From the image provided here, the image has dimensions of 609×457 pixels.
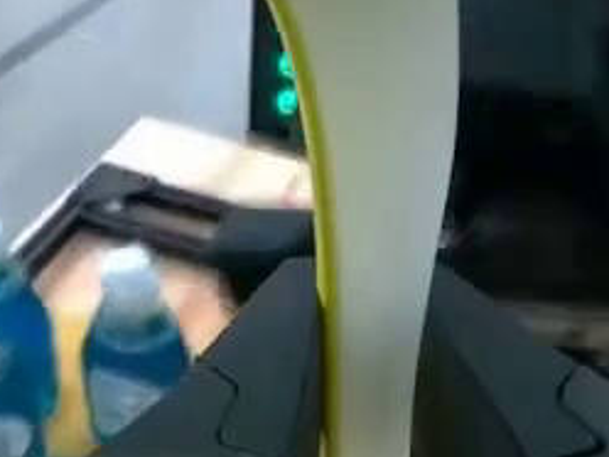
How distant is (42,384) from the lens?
506 mm

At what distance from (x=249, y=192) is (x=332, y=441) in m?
0.65

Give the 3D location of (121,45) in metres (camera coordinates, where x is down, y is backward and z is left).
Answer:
(-0.663, -2.836, 0.662)

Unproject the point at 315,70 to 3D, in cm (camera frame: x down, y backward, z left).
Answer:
(-1.7, -8.4, -0.1)

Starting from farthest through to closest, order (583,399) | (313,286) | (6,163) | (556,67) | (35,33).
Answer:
(35,33)
(6,163)
(556,67)
(313,286)
(583,399)

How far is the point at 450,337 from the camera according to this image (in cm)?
8.4

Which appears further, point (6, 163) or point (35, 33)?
point (35, 33)

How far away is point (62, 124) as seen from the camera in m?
2.41

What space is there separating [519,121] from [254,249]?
0.08 meters

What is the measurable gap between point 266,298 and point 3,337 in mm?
426

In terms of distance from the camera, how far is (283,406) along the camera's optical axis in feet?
0.22

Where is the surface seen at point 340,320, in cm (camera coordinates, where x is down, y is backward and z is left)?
(1.1, -9.5, -0.4)

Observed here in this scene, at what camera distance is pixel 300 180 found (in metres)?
0.77

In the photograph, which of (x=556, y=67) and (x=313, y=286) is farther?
(x=556, y=67)

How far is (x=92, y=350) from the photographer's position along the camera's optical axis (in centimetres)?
47.2

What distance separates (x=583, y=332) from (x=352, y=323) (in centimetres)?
12.9

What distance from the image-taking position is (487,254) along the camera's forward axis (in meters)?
0.21

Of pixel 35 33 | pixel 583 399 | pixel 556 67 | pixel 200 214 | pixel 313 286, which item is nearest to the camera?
pixel 583 399

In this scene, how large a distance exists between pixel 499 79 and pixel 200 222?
1.804 ft

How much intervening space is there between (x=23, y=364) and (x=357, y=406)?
1.392ft

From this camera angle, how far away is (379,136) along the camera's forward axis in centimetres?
9.0

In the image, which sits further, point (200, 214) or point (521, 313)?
point (200, 214)

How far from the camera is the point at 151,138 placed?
2.618 ft
